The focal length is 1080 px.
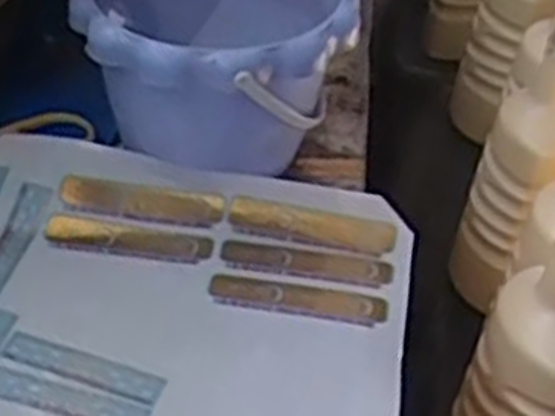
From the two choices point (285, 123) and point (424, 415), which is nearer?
point (285, 123)

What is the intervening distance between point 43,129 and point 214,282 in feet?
0.488

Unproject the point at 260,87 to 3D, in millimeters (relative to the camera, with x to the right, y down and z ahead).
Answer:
(-8, -60, 540)

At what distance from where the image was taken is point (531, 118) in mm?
847

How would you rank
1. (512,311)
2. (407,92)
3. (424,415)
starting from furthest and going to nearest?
(407,92)
(424,415)
(512,311)

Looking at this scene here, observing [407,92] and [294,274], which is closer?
[294,274]

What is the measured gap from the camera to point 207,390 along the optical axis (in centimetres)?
52.2

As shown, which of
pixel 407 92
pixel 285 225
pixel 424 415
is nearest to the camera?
pixel 285 225

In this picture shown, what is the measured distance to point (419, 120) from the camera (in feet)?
4.334

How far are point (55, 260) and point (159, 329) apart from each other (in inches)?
3.07

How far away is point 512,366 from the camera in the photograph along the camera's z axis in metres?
0.685

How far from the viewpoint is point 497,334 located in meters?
0.702

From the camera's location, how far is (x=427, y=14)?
132.3 centimetres

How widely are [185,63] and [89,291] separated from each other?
0.428 feet

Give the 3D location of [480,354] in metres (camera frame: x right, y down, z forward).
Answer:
(0.132, 0.095, 0.721)

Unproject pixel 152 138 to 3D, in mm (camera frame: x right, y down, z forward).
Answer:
(-71, -39, 603)

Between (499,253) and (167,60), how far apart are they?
0.471 m

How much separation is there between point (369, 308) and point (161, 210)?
5.17 inches

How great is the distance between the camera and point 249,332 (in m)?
0.559

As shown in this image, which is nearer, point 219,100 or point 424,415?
point 219,100

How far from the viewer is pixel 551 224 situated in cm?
74.3

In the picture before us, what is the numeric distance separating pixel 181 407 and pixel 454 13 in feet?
2.945

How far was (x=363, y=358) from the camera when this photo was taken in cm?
54.8
